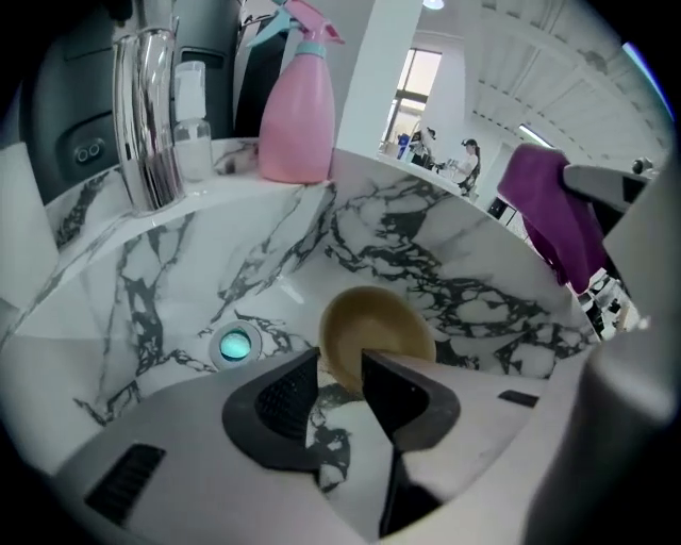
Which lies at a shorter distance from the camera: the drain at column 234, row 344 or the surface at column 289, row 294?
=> the drain at column 234, row 344
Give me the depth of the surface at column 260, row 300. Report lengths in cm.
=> 19.4 cm
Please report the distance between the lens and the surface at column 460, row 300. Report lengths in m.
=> 0.175 m
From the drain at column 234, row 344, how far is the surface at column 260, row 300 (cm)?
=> 6.2 cm
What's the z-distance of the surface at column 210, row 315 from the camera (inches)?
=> 5.8 in
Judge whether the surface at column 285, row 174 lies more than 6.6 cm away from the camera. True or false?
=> true
